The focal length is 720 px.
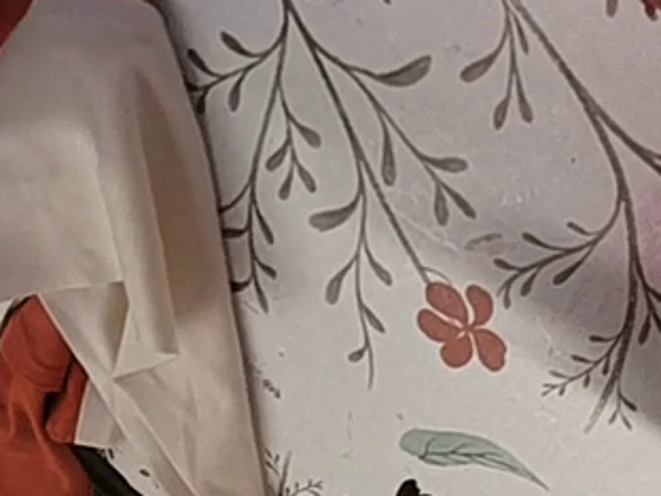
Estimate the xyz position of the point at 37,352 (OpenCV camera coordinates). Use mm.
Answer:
(-80, 30, 186)

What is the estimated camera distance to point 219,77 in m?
0.145

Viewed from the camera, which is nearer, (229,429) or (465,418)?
(465,418)

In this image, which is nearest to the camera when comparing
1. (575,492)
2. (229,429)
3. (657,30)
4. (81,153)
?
(657,30)

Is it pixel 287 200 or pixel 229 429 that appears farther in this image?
pixel 229 429

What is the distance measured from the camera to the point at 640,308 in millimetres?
108

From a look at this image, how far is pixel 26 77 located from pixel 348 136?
0.240ft

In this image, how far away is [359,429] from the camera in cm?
15.4

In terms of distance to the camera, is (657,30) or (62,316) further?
(62,316)

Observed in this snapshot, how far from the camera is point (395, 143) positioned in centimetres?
12.5

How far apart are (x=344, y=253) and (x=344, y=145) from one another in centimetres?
2.1

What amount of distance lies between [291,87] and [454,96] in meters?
0.034

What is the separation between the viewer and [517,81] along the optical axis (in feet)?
0.355

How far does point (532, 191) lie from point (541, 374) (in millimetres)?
33

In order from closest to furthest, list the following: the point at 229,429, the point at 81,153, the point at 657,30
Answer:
the point at 657,30 → the point at 81,153 → the point at 229,429

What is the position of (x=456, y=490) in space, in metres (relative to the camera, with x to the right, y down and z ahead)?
(0.027, 0.050, 0.143)

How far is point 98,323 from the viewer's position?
0.165 m

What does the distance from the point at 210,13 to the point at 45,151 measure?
47 millimetres

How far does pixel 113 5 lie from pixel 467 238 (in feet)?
0.291

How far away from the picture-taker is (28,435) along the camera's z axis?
20.8cm

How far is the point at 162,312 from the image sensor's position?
14.6 cm

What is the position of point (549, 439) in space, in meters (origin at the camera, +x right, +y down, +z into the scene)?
(0.040, 0.035, 0.126)

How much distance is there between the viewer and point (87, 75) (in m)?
0.140
